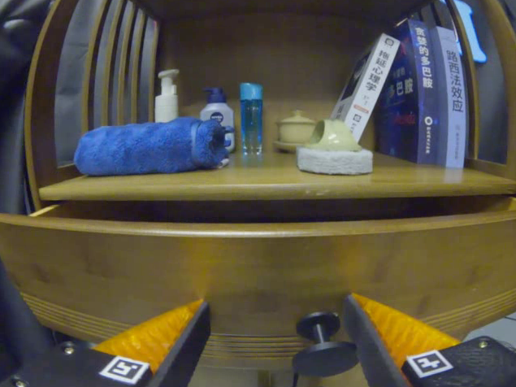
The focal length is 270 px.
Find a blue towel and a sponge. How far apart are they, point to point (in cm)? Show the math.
Blue towel: at (153, 147), depth ≈ 23.8 cm
Sponge: at (323, 161), depth ≈ 24.1 cm
Difference in the image plane ≈ 16.6 cm
Depth difference = 24.1 - 23.8 = 0.3 cm
Straight-line distance = sqrt(difference in the image plane^2 + depth difference^2) = sqrt(16.6^2 + 0.3^2) = 16.6 cm
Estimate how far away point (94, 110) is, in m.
0.278
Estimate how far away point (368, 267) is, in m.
0.138
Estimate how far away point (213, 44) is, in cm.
45.9
